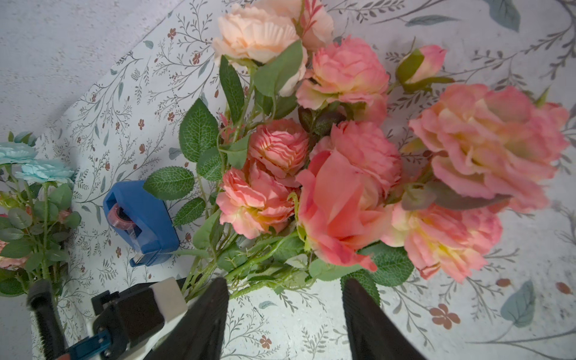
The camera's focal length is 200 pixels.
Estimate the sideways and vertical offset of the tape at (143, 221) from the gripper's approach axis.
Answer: It's 19.4 centimetres left and 8.4 centimetres down in the gripper's frame.
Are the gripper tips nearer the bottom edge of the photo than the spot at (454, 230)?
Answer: Yes.
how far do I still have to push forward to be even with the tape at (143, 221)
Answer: Roughly 15.3 centimetres ahead of the tips.
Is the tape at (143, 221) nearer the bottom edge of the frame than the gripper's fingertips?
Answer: No.
